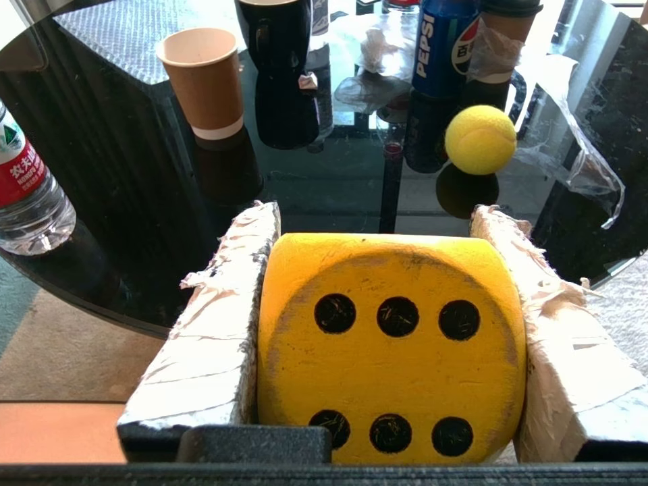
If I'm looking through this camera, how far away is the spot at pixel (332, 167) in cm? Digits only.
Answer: 45.0
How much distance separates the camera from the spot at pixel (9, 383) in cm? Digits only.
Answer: 78.0
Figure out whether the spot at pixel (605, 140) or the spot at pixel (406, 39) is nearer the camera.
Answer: spot at pixel (605, 140)
